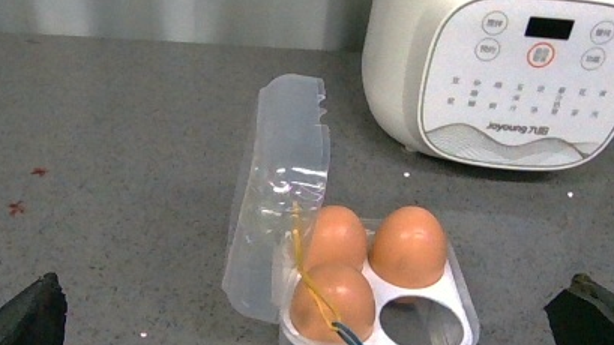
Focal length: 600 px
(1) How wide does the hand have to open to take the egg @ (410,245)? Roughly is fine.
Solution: around 4cm
